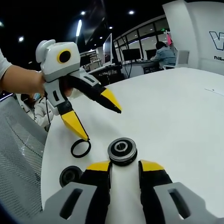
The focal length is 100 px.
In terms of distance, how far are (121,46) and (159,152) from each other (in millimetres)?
5272

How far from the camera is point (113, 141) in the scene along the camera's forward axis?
0.493 feet

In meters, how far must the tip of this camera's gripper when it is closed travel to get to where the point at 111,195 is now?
0.054

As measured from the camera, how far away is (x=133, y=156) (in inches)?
4.82

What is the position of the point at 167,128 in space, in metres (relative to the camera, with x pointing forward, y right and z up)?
(0.161, 0.103, -0.031)

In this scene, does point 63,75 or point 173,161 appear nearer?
point 173,161

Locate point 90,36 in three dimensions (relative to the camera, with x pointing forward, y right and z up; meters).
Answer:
(0.643, -0.199, 0.640)

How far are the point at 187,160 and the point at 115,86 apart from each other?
0.484 metres

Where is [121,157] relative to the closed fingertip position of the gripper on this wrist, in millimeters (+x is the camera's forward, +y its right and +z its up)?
(-1, -5, 5)

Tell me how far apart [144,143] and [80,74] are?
0.181 metres

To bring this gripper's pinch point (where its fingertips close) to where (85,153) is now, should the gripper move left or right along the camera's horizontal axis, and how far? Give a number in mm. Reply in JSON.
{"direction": "left", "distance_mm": 67}

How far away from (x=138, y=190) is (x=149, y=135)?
9.9 cm

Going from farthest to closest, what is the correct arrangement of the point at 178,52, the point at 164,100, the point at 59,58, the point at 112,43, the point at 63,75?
1. the point at 178,52
2. the point at 112,43
3. the point at 164,100
4. the point at 63,75
5. the point at 59,58

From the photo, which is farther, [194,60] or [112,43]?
[194,60]

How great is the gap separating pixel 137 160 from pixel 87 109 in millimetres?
255

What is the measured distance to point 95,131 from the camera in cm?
21.6

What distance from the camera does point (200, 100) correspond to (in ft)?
0.663

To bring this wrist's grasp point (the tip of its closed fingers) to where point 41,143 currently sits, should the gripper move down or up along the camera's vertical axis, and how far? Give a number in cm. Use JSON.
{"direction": "down", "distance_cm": 2.9}

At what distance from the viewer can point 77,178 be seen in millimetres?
103

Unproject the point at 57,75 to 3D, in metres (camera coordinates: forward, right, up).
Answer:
(0.156, -0.103, 0.067)

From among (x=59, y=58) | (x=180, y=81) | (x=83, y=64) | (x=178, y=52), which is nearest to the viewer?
(x=59, y=58)

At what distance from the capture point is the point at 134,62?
2.253 m

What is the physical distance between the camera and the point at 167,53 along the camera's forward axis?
1.459 metres

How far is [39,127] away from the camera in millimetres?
260

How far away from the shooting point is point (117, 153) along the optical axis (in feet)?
0.419

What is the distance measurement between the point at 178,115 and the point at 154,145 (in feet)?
0.335

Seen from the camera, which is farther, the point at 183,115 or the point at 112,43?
the point at 112,43
